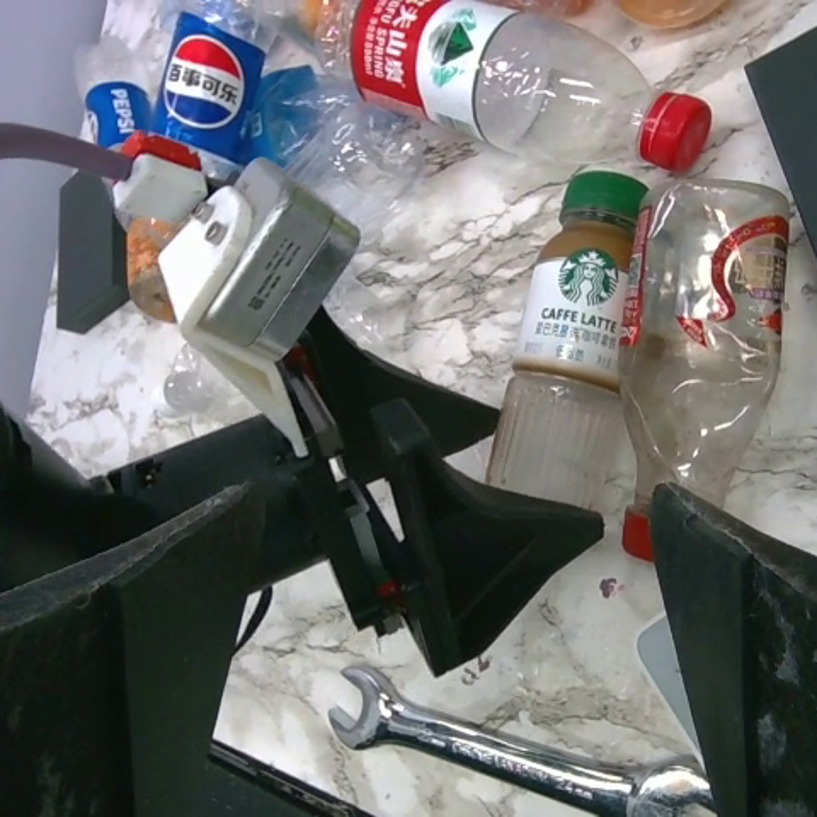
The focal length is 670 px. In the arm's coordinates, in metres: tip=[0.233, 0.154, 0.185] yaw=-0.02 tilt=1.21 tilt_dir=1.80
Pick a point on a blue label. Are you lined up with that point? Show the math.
Blue label: pixel (213, 68)
Going straight down, the gripper lands at: (694, 541)
Gap right in the picture ~ -0.231 m
Gap up in the picture ~ 0.292 m
Picture right, in the arm's axes = (cos(yaw), sin(yaw)) = (cos(-0.02), sin(-0.02)) = (1.000, -0.020)
Picture up, in the arm's axes = (-sin(yaw), cos(yaw)) = (0.020, 1.000)
Move = gap right * picture right + gap up * picture up = -0.231 * (1.000, -0.020) + 0.292 * (0.020, 1.000) = (-0.225, 0.297) m
Target = tip + move = (0.233, 0.154) + (-0.225, 0.297) = (0.008, 0.451) m
Length of the move = sqrt((-0.225)**2 + 0.297**2) = 0.373 m
Lined up (within 0.02 m)? 0.373 >= 0.02, so no
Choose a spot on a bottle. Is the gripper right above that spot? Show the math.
Bottle: pixel (708, 254)
Going straight down, the gripper lands at: (694, 541)
Gap right in the picture ~ 0.034 m
Gap up in the picture ~ 0.101 m
Picture right, in the arm's axes = (cos(yaw), sin(yaw)) = (cos(-0.02), sin(-0.02)) = (1.000, -0.020)
Picture up, in the arm's axes = (-sin(yaw), cos(yaw)) = (0.020, 1.000)
Move = gap right * picture right + gap up * picture up = 0.034 * (1.000, -0.020) + 0.101 * (0.020, 1.000) = (0.036, 0.100) m
Target = tip + move = (0.233, 0.154) + (0.036, 0.100) = (0.269, 0.254) m
Length of the move = sqrt(0.036**2 + 0.100**2) = 0.106 m
Lined up (within 0.02 m)? 0.106 >= 0.02, so no
